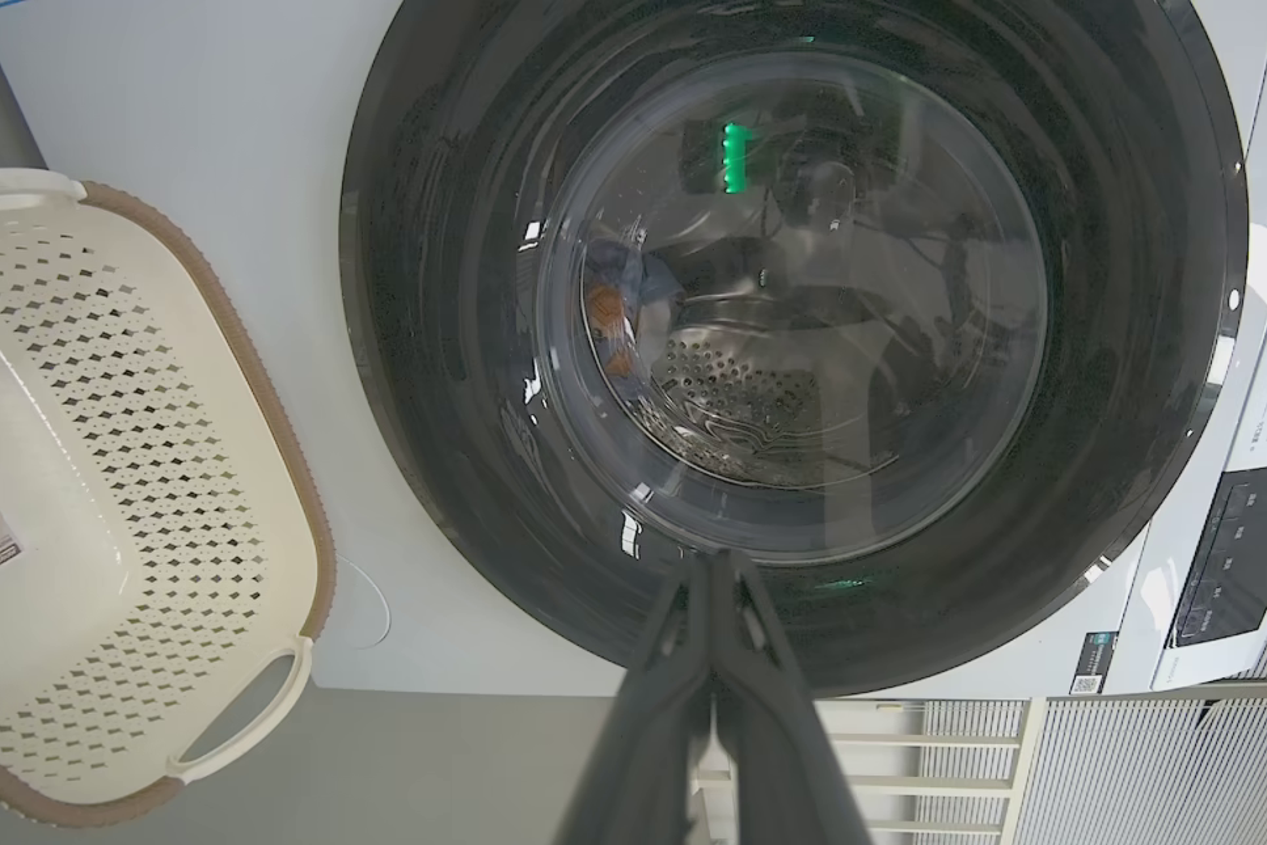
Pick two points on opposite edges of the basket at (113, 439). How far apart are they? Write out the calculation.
True span ≈ 30.5 cm
Endpoints: (113, 190), (113, 820)
Span in pixels = 820 − 190 = 630 px
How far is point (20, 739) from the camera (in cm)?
32.4
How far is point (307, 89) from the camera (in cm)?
32.5
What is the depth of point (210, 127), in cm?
34.1
